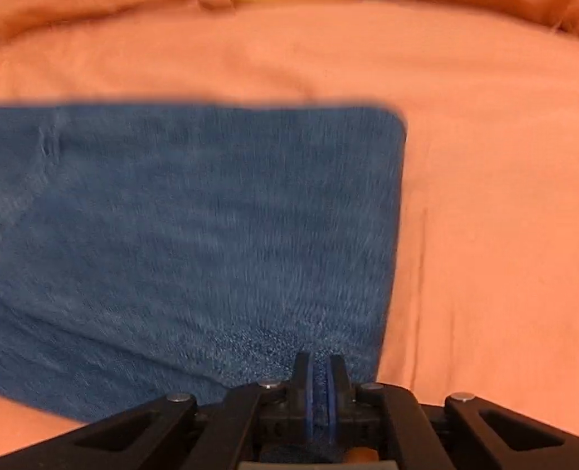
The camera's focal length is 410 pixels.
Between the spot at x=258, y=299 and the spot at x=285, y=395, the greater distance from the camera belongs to the spot at x=258, y=299.
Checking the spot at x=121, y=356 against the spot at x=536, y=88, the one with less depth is the spot at x=121, y=356.
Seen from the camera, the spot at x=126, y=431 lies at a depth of 72 mm.
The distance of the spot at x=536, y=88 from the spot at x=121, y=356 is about 364 mm.
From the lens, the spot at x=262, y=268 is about 187 mm away.
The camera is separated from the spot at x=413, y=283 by 180 mm.
